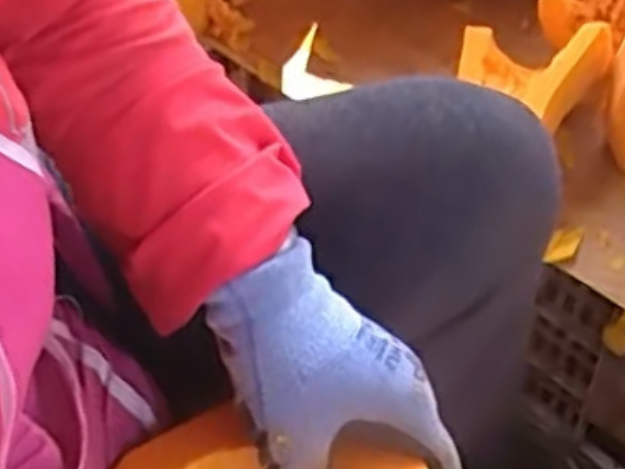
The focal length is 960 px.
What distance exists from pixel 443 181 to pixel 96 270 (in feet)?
0.592

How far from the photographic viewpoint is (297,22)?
86.5cm

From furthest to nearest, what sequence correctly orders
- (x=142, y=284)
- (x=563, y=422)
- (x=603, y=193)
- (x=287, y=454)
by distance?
(x=563, y=422) → (x=603, y=193) → (x=142, y=284) → (x=287, y=454)

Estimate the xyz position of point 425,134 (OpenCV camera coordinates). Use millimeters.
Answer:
(58, -52, 488)

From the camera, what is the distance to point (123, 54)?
16.43 inches

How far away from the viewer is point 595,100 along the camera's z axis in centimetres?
77.1

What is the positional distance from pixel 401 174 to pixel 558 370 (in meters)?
0.373

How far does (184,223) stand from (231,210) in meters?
0.021

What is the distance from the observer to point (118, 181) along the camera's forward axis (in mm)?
426

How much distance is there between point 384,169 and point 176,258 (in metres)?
0.122

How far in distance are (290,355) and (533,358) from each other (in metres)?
0.439

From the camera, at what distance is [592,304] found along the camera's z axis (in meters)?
0.721

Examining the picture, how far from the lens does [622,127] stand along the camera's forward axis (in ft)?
2.245

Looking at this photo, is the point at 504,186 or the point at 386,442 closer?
the point at 386,442

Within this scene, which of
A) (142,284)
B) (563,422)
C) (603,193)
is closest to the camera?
(142,284)

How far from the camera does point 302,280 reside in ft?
1.416

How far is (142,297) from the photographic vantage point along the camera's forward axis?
47.7 centimetres

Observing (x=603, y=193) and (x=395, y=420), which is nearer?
(x=395, y=420)

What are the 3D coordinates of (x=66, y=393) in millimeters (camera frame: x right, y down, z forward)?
(-102, 66, 410)

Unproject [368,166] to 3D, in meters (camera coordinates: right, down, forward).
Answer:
(0.029, -0.035, 0.491)

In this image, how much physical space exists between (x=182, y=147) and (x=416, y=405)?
15.4 cm

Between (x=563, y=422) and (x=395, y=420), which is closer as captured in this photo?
(x=395, y=420)

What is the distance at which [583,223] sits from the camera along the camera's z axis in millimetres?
679
